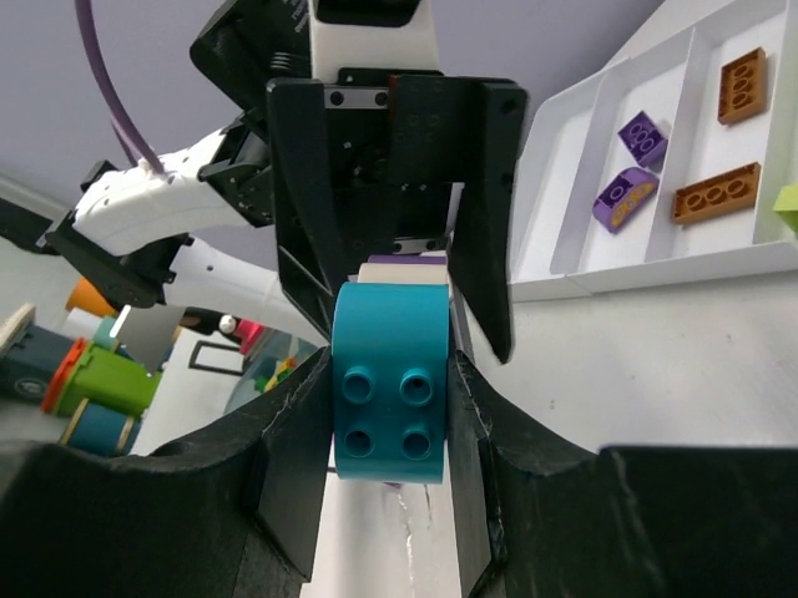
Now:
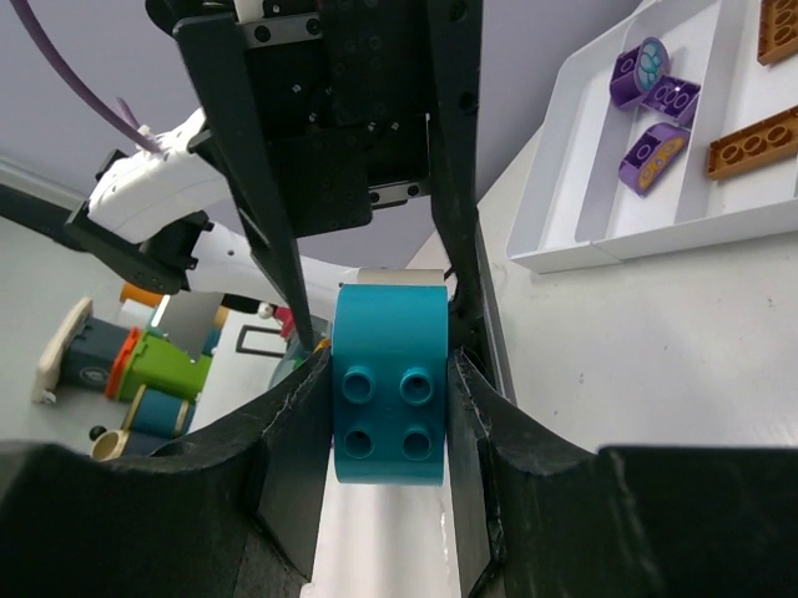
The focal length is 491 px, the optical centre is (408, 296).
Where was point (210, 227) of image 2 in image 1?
[189, 241]
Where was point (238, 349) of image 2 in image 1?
[191, 365]
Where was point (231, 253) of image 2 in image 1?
[210, 268]
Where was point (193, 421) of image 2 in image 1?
[138, 439]
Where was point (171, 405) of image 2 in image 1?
[114, 421]
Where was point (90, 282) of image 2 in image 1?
[35, 287]
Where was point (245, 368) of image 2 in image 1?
[196, 384]
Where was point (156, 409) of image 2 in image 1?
[97, 425]
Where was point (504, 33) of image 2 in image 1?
[486, 72]
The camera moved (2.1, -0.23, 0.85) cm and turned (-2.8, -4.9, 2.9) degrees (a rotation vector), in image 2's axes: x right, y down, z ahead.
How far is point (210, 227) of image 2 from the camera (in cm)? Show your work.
Match in image 1: (189, 241)
Lens distortion: small
Without the rotation = (189, 241) rotated by (2.8, 4.9, -2.9) degrees = (233, 229)
Disparity in x = 233 − 210 = 23 px
Pixels from centre = 233 − 408 = -175 px
Depth = (focal length × move right − pixels from centre × move ahead) / disparity = (491 × 2.1 − (-175) × 0.85) / 23 = (1031.1 − (-148.75)) / 23 = 1179.85 / 23 = 51.3 cm
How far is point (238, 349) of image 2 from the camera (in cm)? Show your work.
Match in image 1: (191, 365)
Lens distortion: small
Without the rotation = (191, 365) rotated by (2.8, 4.9, -2.9) degrees = (244, 348)
Disparity in x = 244 − 238 = 6 px, too small to triangulate
Estimated depth ≈ 249.9 cm
